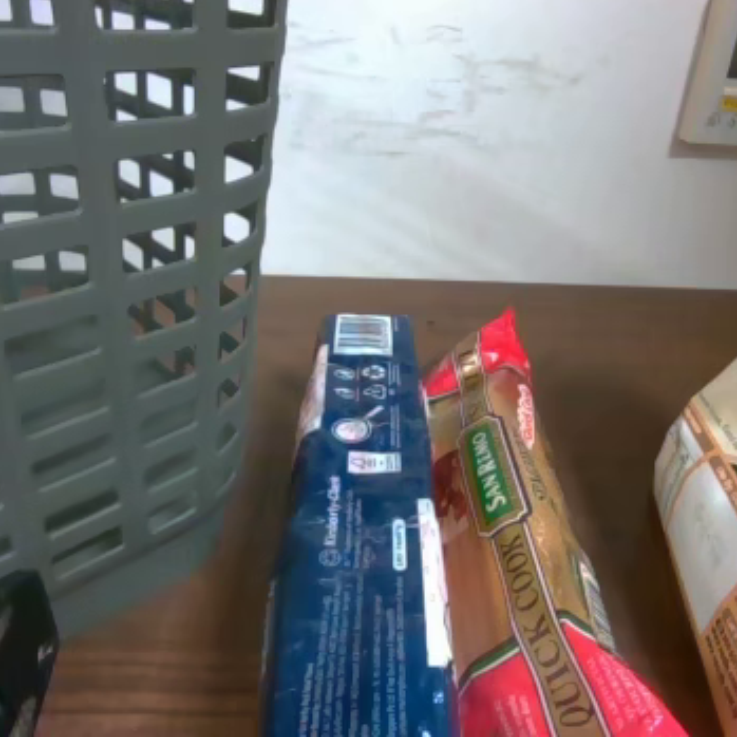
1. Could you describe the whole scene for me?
A brown wood-look surface stands against a scuffed white wall, with a grey slatted basket on the left. Two packets lie next to each other in the middle, one dark blue and one red and gold. A carton is partly visible at the right edge, and part of a pale device shows on the wall above it.
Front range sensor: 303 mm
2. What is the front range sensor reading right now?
The front range sensor reads 303 mm.
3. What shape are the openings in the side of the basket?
Roughly rectangular with rounded corners
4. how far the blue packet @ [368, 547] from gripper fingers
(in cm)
15.5
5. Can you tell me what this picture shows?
A dark blue packet and a red and gold San Remo packet lie side by side on a brown wooden surface, between a grey plastic basket and a partly visible carton.
